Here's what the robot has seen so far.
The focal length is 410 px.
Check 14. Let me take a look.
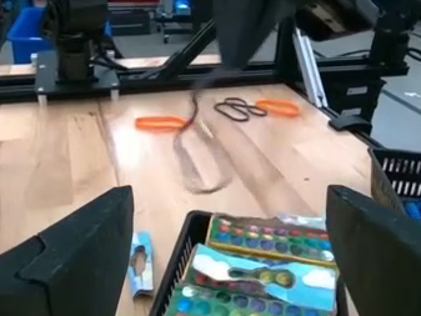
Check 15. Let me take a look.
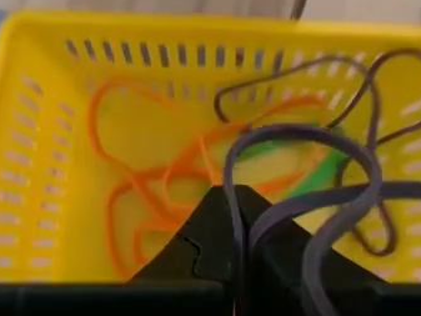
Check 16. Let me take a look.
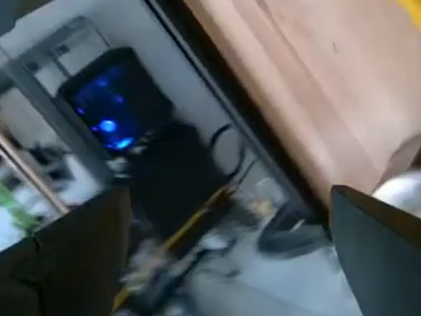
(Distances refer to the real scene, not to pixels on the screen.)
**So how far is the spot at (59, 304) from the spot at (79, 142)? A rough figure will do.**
~222 cm

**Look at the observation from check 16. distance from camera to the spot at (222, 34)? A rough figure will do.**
~28 cm

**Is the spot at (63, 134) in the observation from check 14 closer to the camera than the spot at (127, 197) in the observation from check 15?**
no

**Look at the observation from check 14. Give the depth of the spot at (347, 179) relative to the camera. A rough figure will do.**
~47 cm

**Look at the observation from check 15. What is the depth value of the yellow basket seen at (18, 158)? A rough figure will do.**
~14 cm

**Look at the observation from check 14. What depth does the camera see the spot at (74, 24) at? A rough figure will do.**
~55 cm

